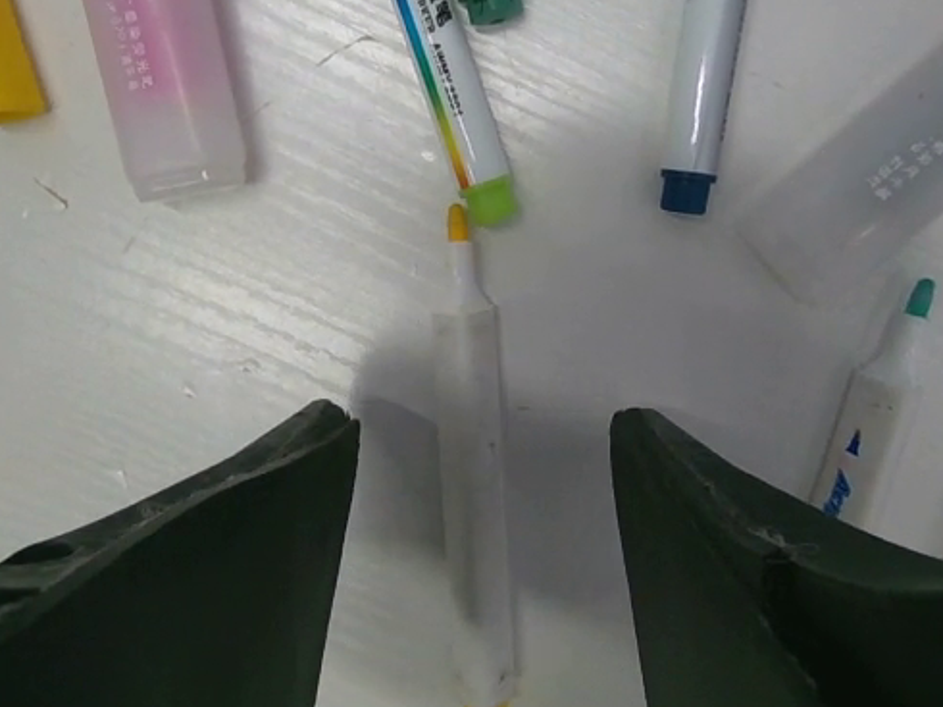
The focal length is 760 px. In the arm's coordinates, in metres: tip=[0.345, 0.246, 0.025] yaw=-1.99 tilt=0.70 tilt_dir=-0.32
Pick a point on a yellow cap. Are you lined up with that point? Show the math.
Yellow cap: pixel (0, 76)
Spot straight below the gripper: (485, 410)
Error right in the picture: about -0.094 m
Error up in the picture: about 0.066 m
Picture right, in the arm's axes = (cos(yaw), sin(yaw)) = (cos(-1.99), sin(-1.99)) = (-0.407, -0.913)
Picture up, in the arm's axes = (-sin(yaw), cos(yaw)) = (0.913, -0.407)
Move = error right * picture right + error up * picture up = -0.094 * (-0.407, -0.913) + 0.066 * (0.913, -0.407) = (0.099, 0.059) m
New position = tip + move = (0.345, 0.246) + (0.099, 0.059) = (0.444, 0.305) m
Length of the move = sqrt(0.099^2 + 0.059^2) = 0.115 m
Lined up (within 0.02 m)? 0.115 >= 0.02, so no
